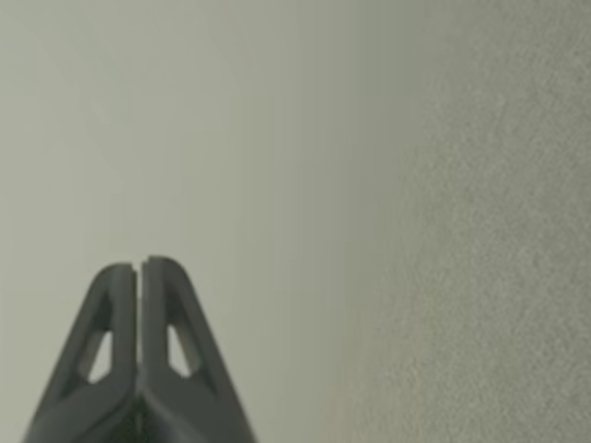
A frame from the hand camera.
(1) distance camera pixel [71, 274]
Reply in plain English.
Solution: Pixel [71, 274] sits about 32.4 inches away.
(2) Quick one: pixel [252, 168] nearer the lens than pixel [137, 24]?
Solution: No.
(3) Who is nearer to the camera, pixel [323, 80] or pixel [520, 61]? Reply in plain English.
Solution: Pixel [520, 61] is nearer the lens.
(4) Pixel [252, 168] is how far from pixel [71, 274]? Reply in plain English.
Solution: About 9.6 inches apart.
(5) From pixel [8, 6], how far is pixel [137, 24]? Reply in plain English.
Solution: Roughly 4.6 inches in a straight line.
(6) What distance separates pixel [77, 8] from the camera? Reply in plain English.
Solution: 25.0 inches.
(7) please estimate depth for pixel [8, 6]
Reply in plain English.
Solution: Approximately 24.5 inches.
